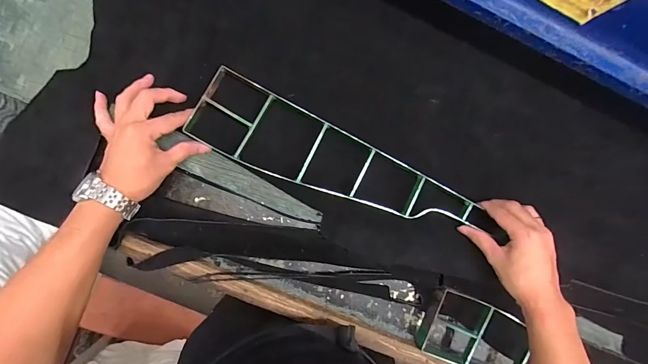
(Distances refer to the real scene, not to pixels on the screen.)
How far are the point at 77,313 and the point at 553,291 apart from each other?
0.542 metres

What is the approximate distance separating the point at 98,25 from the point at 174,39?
0.094 metres

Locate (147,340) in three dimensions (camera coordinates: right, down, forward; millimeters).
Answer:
(-749, 673, 1401)

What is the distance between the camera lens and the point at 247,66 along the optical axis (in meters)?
0.455

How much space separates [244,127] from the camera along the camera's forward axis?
0.434 m

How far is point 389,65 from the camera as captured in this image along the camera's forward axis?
1.623ft

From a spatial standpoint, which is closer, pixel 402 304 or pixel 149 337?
pixel 402 304

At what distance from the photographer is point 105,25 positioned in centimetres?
43.9

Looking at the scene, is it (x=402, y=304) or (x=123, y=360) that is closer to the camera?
(x=402, y=304)

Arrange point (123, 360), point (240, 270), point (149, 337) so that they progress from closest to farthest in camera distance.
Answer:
1. point (240, 270)
2. point (123, 360)
3. point (149, 337)

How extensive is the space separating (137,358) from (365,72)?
1385 mm

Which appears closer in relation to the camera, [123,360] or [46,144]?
[46,144]

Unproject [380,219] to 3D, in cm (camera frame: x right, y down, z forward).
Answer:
(8.4, 5.6, 49.0)

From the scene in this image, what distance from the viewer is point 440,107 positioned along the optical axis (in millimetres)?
498

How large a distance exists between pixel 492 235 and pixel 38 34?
67.0 centimetres

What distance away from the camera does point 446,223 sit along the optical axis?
48.5 cm

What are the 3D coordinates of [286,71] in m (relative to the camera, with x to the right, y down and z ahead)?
(-0.052, -0.154, 0.460)

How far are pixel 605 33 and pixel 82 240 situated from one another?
0.633m

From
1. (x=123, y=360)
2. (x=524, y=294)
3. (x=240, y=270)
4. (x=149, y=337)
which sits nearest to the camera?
(x=524, y=294)

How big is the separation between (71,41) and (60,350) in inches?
14.77

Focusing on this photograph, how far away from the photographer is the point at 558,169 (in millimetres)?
553

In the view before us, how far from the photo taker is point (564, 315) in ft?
1.290

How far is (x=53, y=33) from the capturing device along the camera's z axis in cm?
43.1
